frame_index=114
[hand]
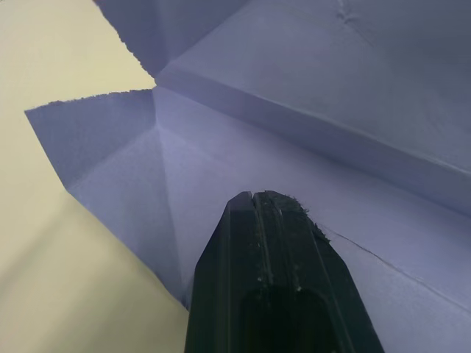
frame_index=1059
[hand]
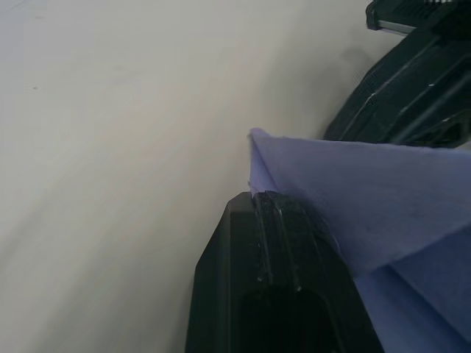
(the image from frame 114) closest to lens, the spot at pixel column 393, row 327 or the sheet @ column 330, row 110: The spot at pixel column 393, row 327
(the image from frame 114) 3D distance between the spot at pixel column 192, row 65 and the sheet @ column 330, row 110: 2.5 inches
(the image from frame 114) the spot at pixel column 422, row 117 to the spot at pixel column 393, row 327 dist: 2.6 inches
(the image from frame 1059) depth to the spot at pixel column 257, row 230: 2.5 inches
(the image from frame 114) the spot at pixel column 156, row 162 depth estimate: 4.4 inches
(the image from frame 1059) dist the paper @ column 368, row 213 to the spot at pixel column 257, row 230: 1.1 inches
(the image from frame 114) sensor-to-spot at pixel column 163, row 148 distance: 4.5 inches
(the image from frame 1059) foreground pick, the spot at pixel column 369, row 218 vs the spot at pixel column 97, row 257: The spot at pixel column 369, row 218
